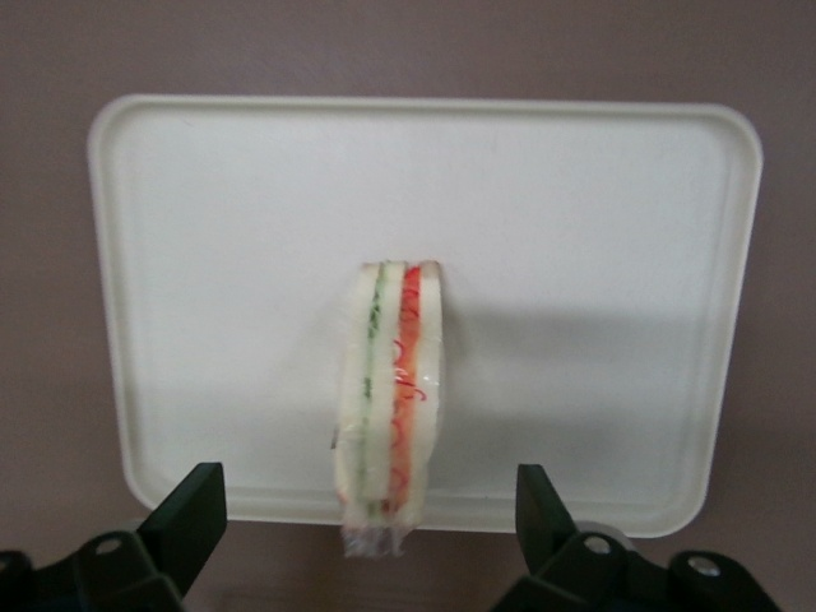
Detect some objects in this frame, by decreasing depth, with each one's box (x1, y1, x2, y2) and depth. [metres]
- white tray: [89, 96, 761, 537]; 0.292 m
- wrapped sandwich: [334, 261, 442, 556]; 0.236 m

